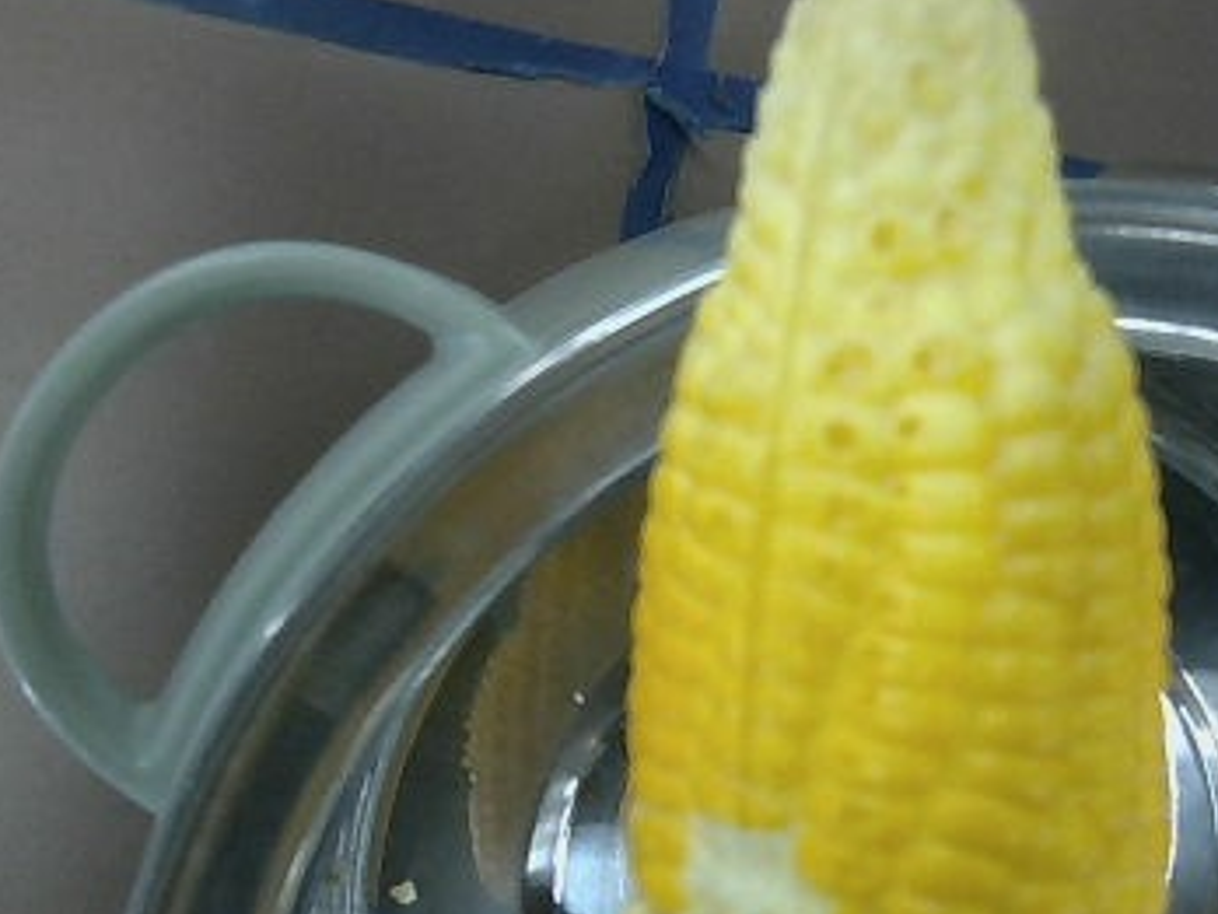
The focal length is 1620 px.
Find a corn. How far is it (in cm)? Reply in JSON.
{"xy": [904, 789], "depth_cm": 12.2}
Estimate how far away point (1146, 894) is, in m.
0.131
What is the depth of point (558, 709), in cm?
27.6
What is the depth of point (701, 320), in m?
0.132
